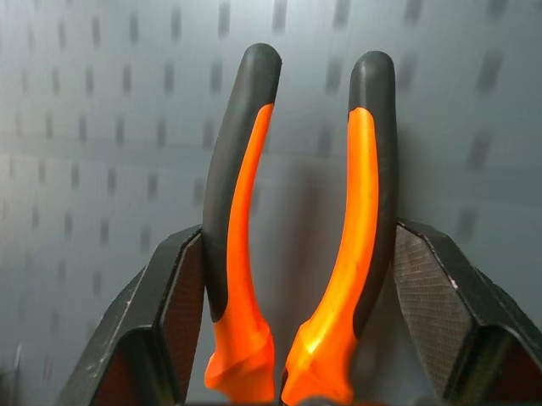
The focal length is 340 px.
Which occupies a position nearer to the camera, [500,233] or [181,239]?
[181,239]

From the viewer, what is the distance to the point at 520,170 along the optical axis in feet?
0.34

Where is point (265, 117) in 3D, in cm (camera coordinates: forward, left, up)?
(8.5, 0.1, 2.2)

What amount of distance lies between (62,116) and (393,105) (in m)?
0.15

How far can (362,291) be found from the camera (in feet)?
0.27

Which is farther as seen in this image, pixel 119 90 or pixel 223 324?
pixel 119 90

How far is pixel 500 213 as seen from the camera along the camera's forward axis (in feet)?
0.35

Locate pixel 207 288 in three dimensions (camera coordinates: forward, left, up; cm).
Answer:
(8.8, 1.7, -2.3)

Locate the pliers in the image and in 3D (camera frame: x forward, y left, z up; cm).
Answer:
[360, 203], at (8.4, -2.2, 0.0)

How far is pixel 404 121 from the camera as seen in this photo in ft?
0.37

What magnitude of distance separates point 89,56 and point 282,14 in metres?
0.09

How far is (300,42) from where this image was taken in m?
0.12

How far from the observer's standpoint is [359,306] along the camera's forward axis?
8.3 cm

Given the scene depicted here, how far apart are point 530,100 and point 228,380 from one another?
0.400 feet

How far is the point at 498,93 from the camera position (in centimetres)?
10.6

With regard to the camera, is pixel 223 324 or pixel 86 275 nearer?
pixel 223 324

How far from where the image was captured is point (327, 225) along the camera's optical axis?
0.12 m

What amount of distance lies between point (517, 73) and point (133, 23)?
5.88 inches
